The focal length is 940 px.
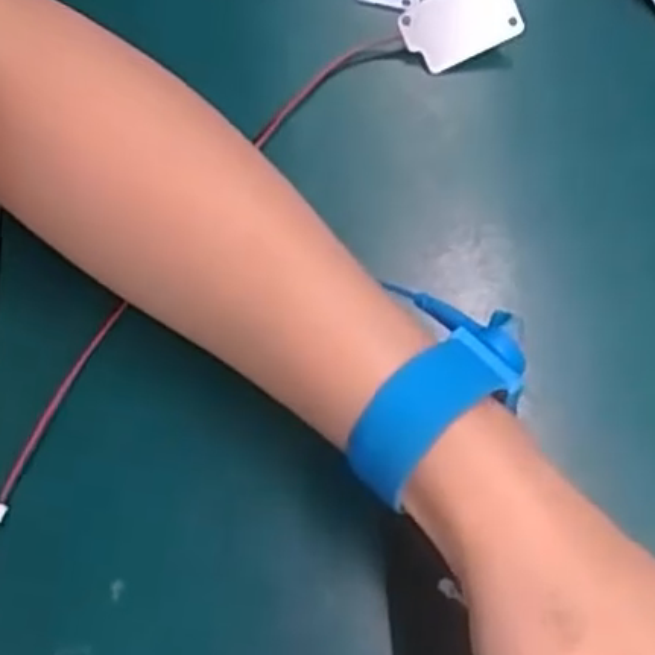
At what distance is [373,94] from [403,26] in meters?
0.026

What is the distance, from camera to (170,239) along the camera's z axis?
25.8 centimetres

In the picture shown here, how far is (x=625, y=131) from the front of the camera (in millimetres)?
338

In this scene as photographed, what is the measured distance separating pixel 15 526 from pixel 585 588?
16.9cm

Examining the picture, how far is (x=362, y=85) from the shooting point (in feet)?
1.130

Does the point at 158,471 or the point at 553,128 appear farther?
the point at 553,128

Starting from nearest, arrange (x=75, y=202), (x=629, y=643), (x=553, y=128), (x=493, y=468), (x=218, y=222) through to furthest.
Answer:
(x=629, y=643), (x=493, y=468), (x=218, y=222), (x=75, y=202), (x=553, y=128)

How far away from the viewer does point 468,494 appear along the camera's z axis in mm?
220

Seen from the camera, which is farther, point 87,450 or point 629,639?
point 87,450

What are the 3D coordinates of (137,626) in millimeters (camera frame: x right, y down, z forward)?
(-56, 89, 274)

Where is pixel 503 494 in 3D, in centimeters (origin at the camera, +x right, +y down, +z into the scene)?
(4.1, 3.9, 21.9)

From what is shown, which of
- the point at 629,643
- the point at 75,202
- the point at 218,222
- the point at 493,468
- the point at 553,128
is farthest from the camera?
the point at 553,128

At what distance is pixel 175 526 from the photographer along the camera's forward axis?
28.2 centimetres

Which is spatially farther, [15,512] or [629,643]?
[15,512]

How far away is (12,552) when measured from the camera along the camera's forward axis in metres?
0.279

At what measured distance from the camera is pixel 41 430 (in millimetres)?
286

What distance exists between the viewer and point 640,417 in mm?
331

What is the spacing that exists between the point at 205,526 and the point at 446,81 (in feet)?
0.594

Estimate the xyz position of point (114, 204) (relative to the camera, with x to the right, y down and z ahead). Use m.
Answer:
(-0.060, -0.035, 0.265)

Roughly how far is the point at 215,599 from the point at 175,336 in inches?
3.15

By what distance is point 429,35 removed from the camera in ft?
1.115

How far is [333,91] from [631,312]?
0.133 metres

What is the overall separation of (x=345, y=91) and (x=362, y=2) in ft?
0.126
